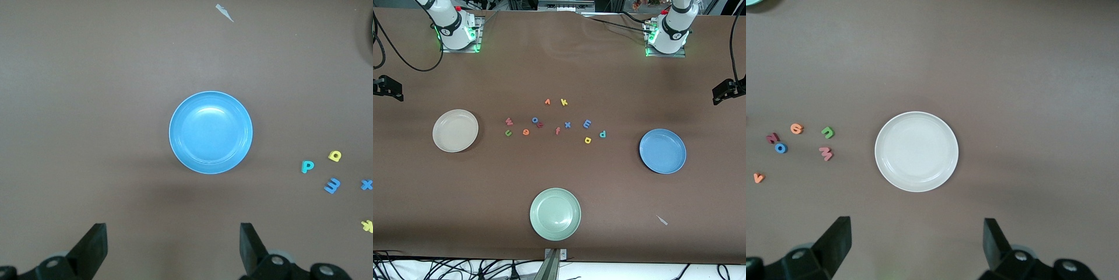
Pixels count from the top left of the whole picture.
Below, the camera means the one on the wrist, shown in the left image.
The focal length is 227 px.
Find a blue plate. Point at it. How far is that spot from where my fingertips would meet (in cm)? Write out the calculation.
Where the fingertips would meet: pixel (174, 228), depth ≈ 16.4 cm
Blue plate: pixel (211, 132), depth ≈ 55.4 cm
Forward = object depth - fingertip depth = 55.4 - 16.4 = 39.0 cm
Right of the fingertips ≈ 6.6 cm
Down from the fingertips ≈ -8.6 cm
Total distance = √(forward² + right² + down²) = √(39.0² + 6.6² + (-8.6)²) = 40.5 cm
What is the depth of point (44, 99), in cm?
55.7
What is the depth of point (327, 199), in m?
0.574
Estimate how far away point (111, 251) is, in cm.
61.0
